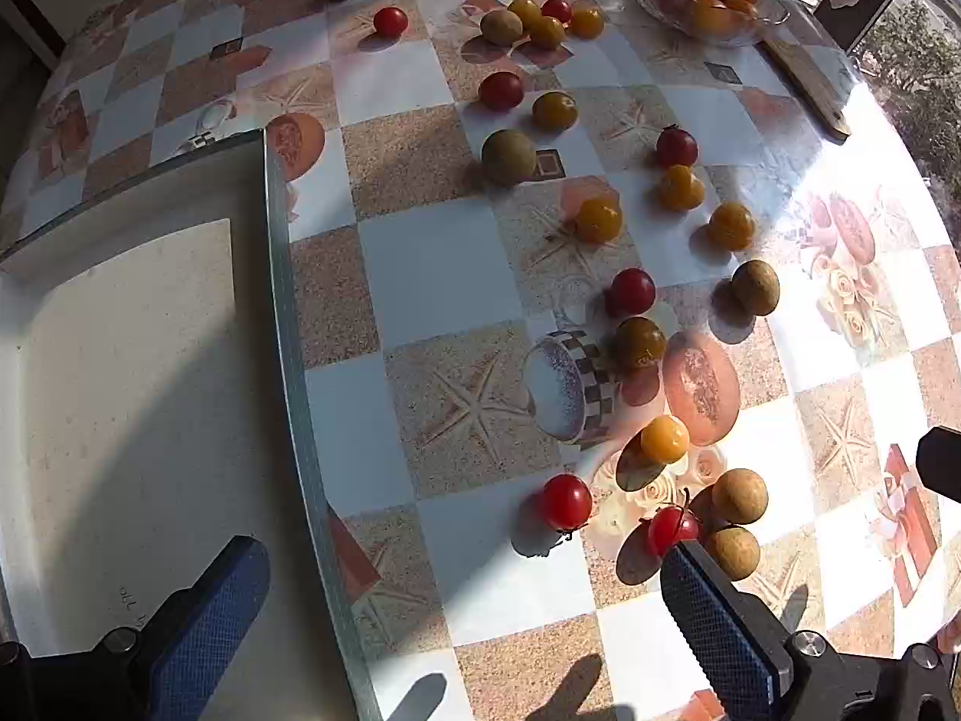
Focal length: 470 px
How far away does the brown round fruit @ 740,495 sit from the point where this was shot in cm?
About 17.2 cm.
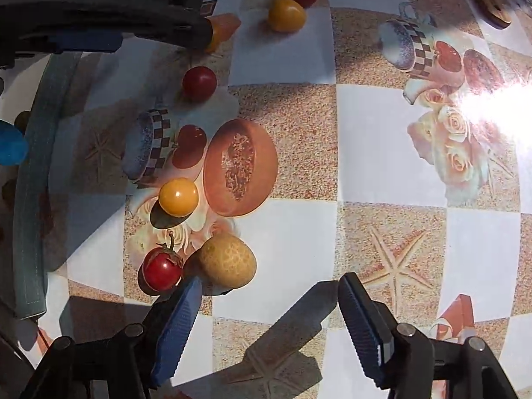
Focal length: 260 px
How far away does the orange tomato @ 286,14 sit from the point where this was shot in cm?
About 12.2 cm.
